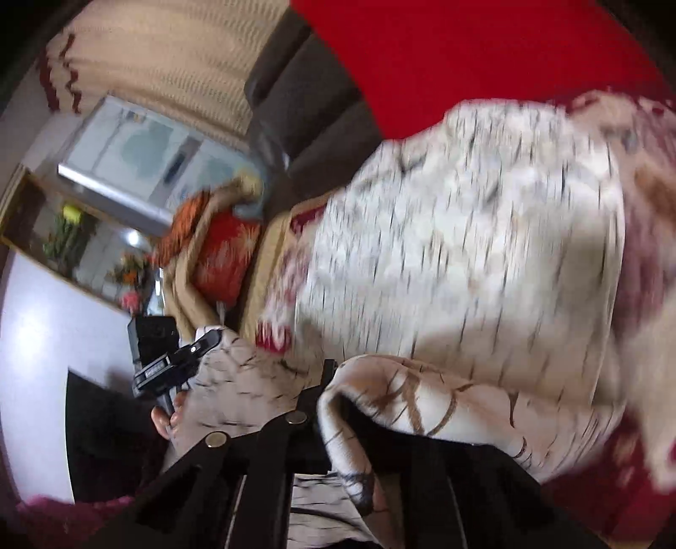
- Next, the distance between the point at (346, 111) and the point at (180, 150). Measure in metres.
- 0.813 metres
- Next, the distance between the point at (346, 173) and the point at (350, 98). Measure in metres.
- 0.174 metres
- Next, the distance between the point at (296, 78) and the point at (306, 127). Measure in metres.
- 0.140 metres
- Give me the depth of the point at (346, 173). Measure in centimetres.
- 52.2 centimetres
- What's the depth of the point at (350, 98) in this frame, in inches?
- 16.6 inches
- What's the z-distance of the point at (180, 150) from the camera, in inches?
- 32.1 inches
